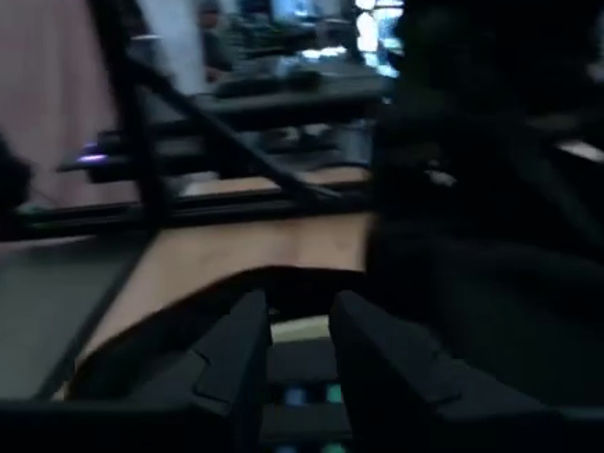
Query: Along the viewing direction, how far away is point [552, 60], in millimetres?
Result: Depth: 241 mm.
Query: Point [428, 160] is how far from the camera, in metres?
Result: It's roughly 0.245 m from the lens.
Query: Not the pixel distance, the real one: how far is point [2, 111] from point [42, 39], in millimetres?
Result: It comes to 409 mm.
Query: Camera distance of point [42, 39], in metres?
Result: The camera is 1.964 m from point [42, 39].
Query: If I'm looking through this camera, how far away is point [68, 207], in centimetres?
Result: Roughly 71.2 cm.
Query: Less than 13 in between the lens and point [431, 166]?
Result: yes
